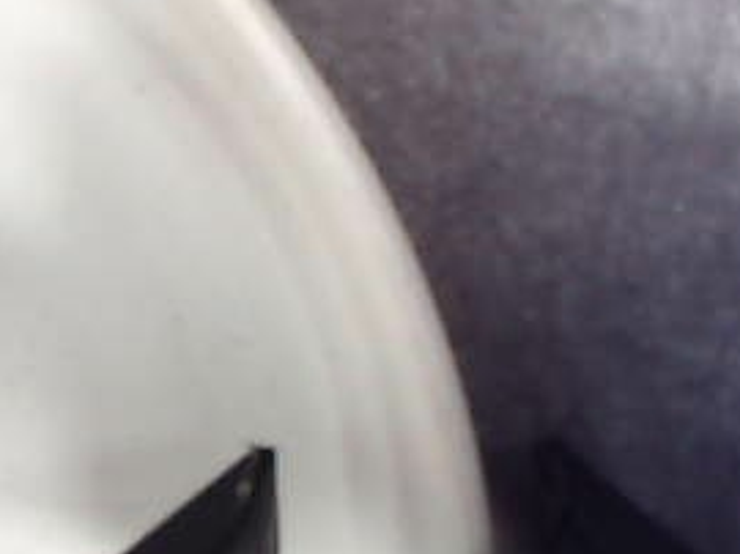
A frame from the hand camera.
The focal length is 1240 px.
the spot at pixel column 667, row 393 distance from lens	13.1 cm
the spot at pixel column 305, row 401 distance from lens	13.8 cm
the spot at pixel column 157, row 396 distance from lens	14.5 cm
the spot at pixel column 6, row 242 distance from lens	14.6 cm
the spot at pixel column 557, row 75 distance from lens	12.7 cm
